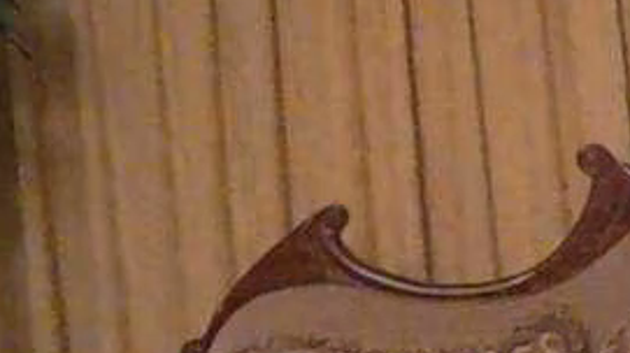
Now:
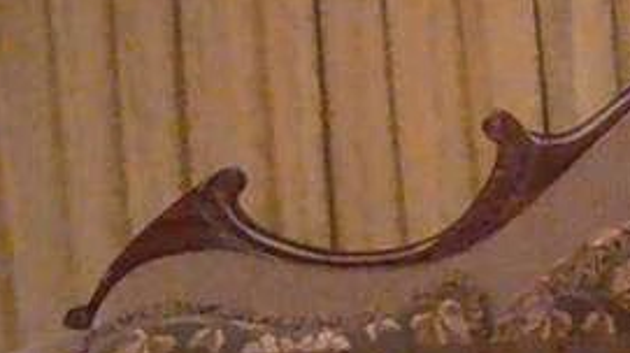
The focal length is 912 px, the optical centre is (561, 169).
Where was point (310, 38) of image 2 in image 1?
[404, 75]
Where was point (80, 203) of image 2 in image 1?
[190, 238]
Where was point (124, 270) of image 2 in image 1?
[235, 304]
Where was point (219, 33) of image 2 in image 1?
[318, 73]
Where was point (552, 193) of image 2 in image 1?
out of view
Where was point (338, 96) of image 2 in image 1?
[431, 130]
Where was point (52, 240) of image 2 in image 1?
[164, 274]
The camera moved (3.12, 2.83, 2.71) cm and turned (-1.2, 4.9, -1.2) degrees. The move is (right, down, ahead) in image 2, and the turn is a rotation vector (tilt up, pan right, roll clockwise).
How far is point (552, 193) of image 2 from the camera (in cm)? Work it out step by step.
Match in image 1: out of view, so can't triangulate
Depth ≈ 180.4 cm
